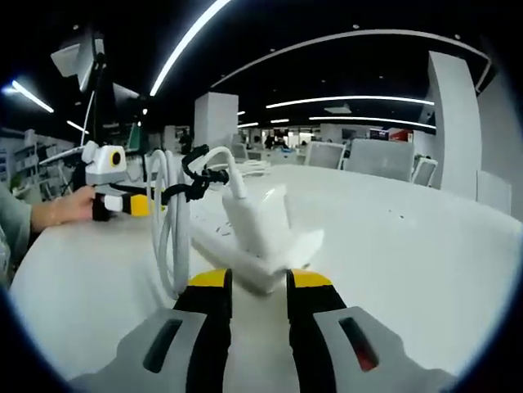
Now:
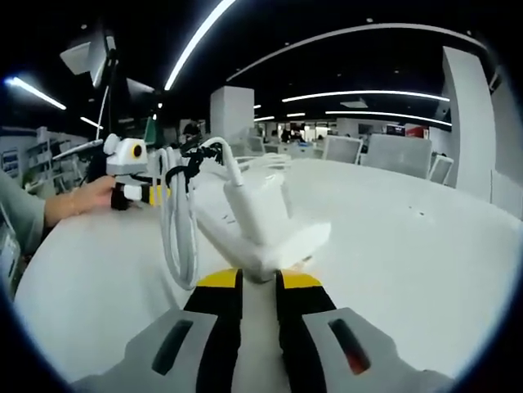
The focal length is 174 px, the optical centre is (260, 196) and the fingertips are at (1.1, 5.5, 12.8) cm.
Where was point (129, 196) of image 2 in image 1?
[110, 207]
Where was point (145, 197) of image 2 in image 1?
[126, 208]
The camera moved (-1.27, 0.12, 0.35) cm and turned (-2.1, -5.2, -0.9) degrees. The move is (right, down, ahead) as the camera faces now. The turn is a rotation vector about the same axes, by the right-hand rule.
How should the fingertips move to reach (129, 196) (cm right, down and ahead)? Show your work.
Match in image 1: (110, 207)
Lens distortion: too large to triangulate
Depth by eye ≈ 20.4 cm
Right of the camera ≈ -19.4 cm
Down from the camera ≈ 0.1 cm
Offset = (right, down, depth) − fingertips = (-19.4, 0.1, 20.4) − (1.1, 5.5, 12.8) = (-20.5, -5.4, 7.6) cm
Would the fingertips close on that exact spot? no
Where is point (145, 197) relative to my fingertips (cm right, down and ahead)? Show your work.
Match in image 1: (126, 208)
Lens distortion: too large to triangulate
Depth by eye ≈ 21.1 cm
Right of the camera ≈ -16.7 cm
Down from the camera ≈ 0.2 cm
Offset = (right, down, depth) − fingertips = (-16.7, 0.2, 21.1) − (1.1, 5.5, 12.8) = (-17.8, -5.3, 8.3) cm
Would the fingertips close on that exact spot? no
